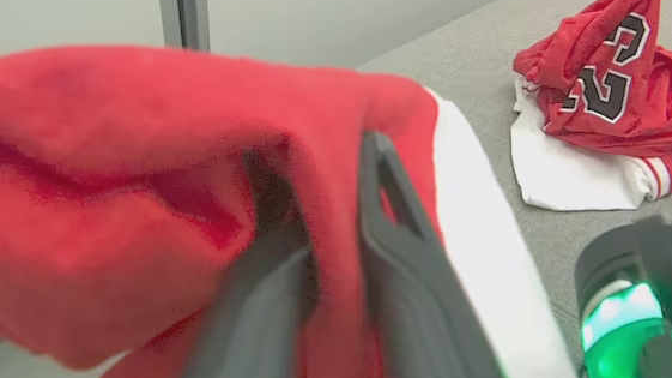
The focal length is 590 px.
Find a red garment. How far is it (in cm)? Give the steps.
Location: (618, 97)
Edges: (579, 12), (652, 156)
Span in pixels = √((652 − 579)² + (156 − 12)²) = 161 px
Actual span ≈ 13.1 cm
Distance = focal length × actual span ÷ span in pixels = 590 × 13.1 ÷ 161 = 48.0 cm
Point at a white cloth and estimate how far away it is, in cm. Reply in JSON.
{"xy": [575, 178], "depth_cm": 47.7}
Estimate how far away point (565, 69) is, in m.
0.492
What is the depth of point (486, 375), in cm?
6.1
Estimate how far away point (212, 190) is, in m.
0.083
